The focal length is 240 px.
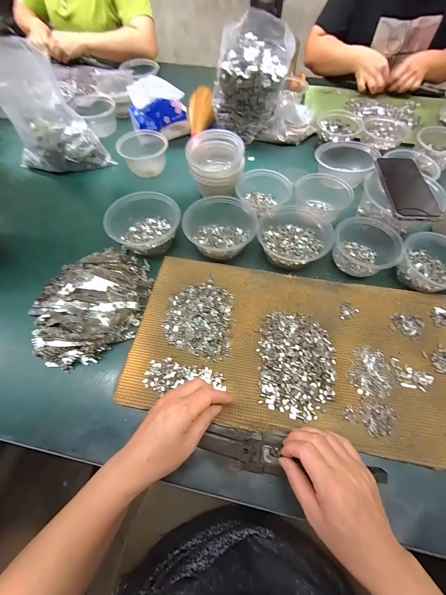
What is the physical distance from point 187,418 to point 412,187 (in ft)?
2.170

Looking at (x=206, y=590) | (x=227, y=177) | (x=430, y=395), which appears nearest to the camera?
(x=206, y=590)

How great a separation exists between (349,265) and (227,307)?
24.5 cm

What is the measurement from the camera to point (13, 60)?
17.73 inches

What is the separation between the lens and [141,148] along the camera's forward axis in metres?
0.617

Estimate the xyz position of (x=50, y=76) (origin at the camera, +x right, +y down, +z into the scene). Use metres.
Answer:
(-0.395, -0.504, 0.537)

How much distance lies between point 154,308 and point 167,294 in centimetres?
3.5

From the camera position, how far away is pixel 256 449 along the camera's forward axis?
295mm

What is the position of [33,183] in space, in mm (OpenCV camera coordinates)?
(-465, -279, 578)

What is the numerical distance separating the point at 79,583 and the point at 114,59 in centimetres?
123.6

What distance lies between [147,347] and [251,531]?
0.286m

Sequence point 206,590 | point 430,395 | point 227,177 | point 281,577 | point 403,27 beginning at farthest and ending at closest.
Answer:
1. point 403,27
2. point 227,177
3. point 430,395
4. point 281,577
5. point 206,590

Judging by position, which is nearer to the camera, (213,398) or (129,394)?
(213,398)

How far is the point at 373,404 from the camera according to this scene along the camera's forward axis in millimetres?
330

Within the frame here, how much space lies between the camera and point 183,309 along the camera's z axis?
392 mm

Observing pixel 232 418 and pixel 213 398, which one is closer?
pixel 213 398

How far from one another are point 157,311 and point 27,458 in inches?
40.19

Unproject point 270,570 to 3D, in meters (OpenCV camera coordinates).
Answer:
(0.054, 0.309, 0.266)

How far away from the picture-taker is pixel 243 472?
0.989ft

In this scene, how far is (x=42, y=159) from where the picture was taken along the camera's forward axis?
0.534m

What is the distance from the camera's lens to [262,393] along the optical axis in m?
0.337

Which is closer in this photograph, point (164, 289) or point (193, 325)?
point (193, 325)

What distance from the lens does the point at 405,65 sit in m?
0.671
